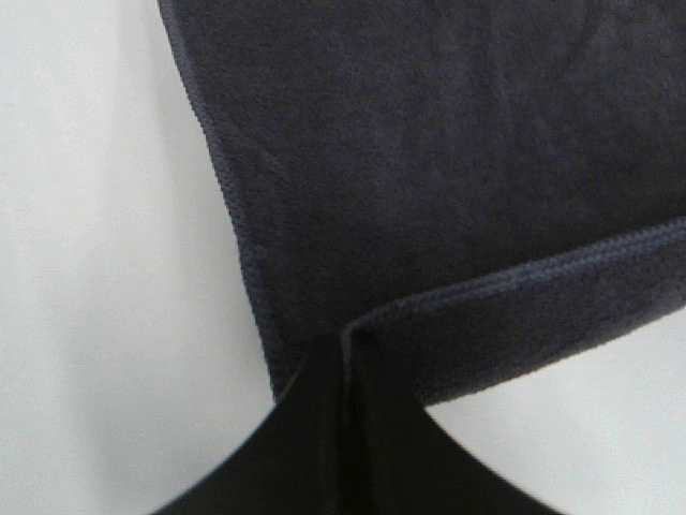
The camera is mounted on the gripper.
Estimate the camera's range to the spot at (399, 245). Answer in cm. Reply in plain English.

Relative to the camera, the spot at (399, 245) sits at a depth of 19.1 centimeters.

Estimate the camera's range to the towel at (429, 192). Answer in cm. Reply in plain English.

Relative to the camera, the towel at (429, 192) sits at a depth of 20.2 centimeters.

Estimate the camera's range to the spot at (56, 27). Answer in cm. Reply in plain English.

Relative to the camera, the spot at (56, 27) sits at a depth of 23.2 centimeters.

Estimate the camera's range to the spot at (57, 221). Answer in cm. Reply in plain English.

Relative to the camera, the spot at (57, 221) sits at a depth of 20.3 centimeters.

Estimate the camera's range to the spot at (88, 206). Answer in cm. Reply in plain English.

Relative to the camera, the spot at (88, 206) sits at a depth of 20.6 centimeters.

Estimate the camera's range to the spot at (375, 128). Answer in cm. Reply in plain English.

Relative to the camera, the spot at (375, 128) sits at a depth of 21.2 centimeters.

